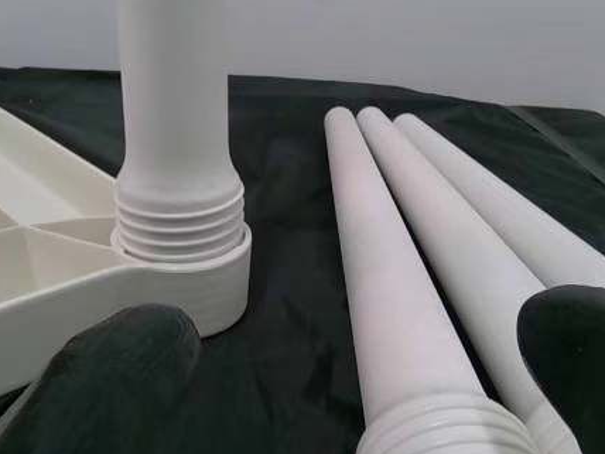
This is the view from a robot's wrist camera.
Please estimate how far the point at (23, 270) lies from the upright white leg located at (174, 82). -> They're about 4.1 inches apart.
Need depth of the upright white leg located at (174, 82) from the camera. -> Estimated at 6.5 inches.
Can you tell how far the black cloth-covered desk located at (283, 351) is from the camera? -> Its depth is about 7.8 inches.
What's the distance to the point at (337, 294) from the camera position? -> Estimated at 9.2 inches.
Let me know the depth of the point at (23, 270). -> Estimated at 8.5 inches.
In this picture, how far from the camera is the point at (173, 335)? -> Around 3.5 inches.
